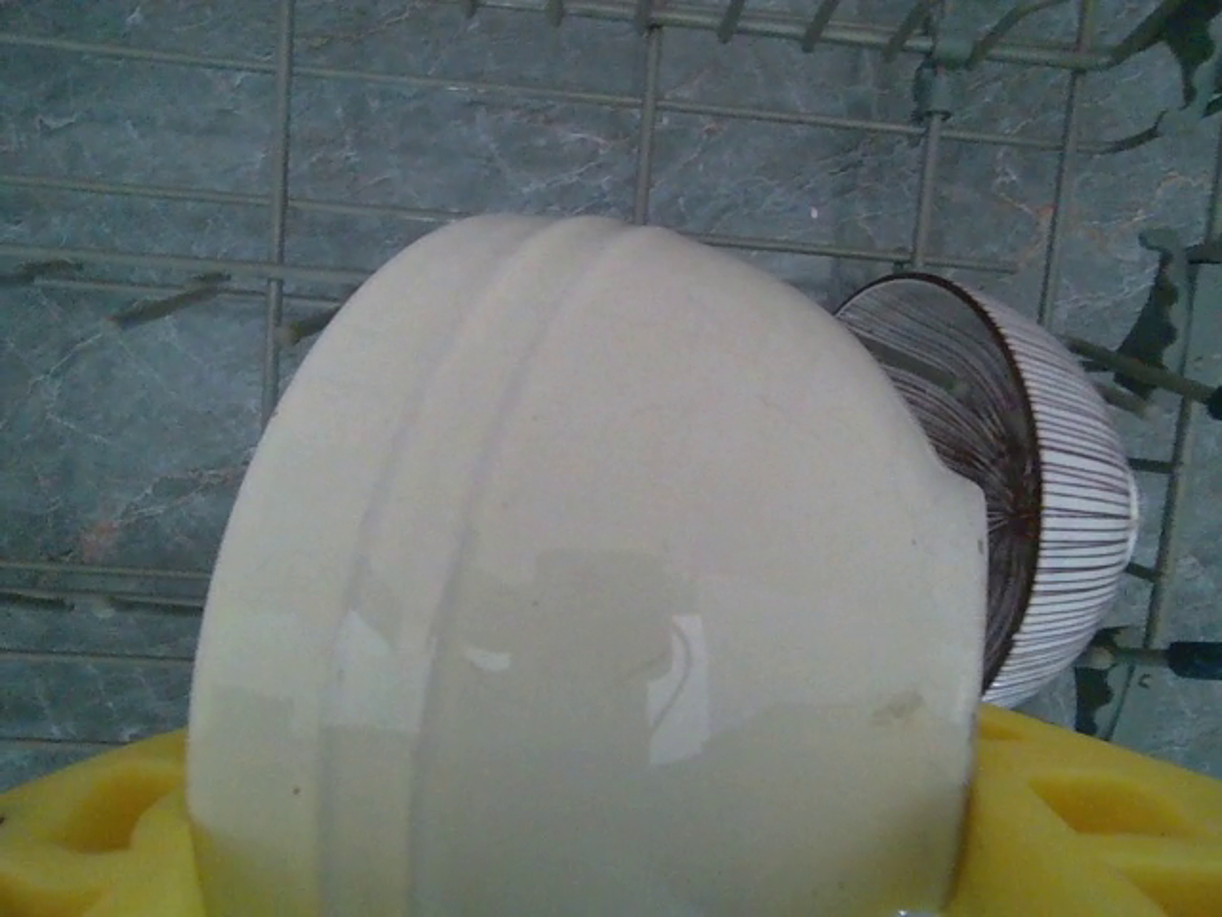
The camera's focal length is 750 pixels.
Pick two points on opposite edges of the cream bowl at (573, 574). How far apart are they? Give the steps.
Real size ≈ 7.3 cm
Edges: (216, 566), (986, 566)
Size in pixels = 986 − 216 = 770 px
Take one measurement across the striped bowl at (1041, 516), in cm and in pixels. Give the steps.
Real size ≈ 8.4 cm
Edges: (940, 278), (1082, 649)
Size in pixels = √((1082 − 940)² + (649 − 278)²) = 397 px
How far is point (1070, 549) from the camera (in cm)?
13.4
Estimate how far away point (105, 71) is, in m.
0.249
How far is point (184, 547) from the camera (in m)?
0.263
